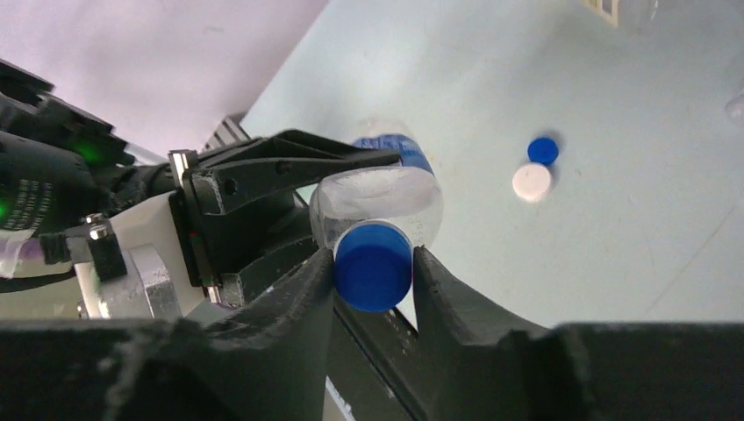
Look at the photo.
Q: Horizontally speaking, is the blue cap at pixel 373,266 between the white cap at pixel 532,182 and the left edge of the image?
A: yes
Q: Would a depth camera at this viewpoint give the white cap at pixel 532,182 a greater depth reading than the blue cap at pixel 373,266?
A: yes
Q: In a frame centered on the blue cap at pixel 373,266 with image x pointing right, is the x coordinate of the white cap at pixel 532,182 positive or negative?
A: positive
